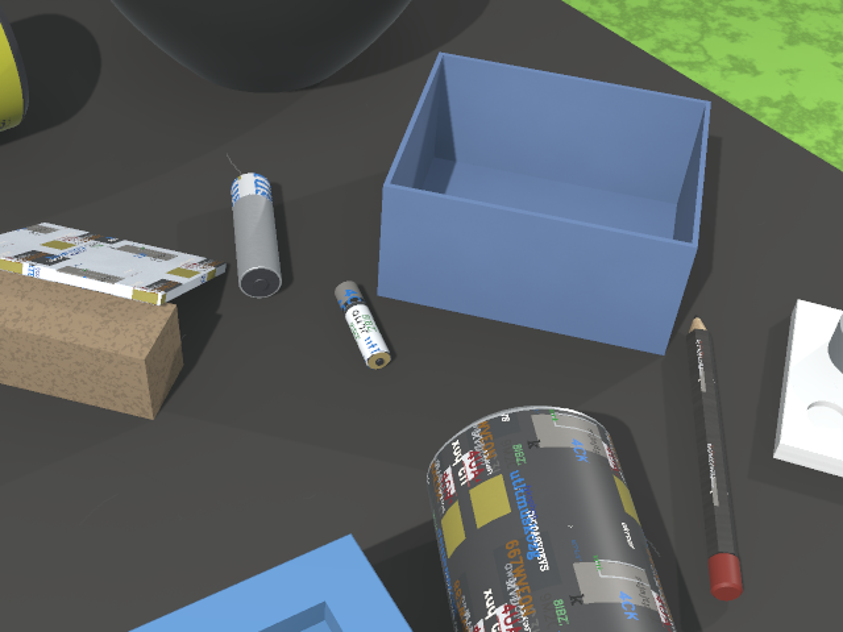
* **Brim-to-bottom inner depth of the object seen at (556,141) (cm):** 5.9 centimetres
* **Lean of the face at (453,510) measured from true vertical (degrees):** 27°
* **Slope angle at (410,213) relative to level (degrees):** 90°
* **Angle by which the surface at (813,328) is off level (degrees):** 0°
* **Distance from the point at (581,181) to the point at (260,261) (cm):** 17.1 centimetres
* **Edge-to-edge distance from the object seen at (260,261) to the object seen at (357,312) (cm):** 2.3 centimetres
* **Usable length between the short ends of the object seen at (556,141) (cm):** 12.2 centimetres
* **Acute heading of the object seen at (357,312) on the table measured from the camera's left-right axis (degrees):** 69°
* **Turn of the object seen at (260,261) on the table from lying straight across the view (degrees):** 80°
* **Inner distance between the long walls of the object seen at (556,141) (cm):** 10.0 centimetres
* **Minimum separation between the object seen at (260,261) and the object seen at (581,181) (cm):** 4.1 centimetres
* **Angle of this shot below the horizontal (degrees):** 45°
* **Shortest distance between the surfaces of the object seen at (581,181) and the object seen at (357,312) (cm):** 0.9 centimetres
